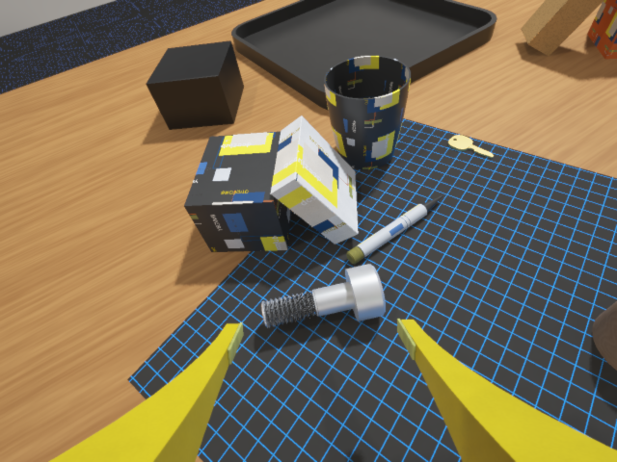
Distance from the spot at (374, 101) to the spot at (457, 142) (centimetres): 12.6
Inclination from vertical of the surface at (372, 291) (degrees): 61
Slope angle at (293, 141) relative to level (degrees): 33
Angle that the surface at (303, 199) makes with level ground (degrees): 90
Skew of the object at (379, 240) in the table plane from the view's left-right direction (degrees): 35
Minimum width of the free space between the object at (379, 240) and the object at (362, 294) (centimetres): 1.7
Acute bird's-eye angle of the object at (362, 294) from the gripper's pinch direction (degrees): 10
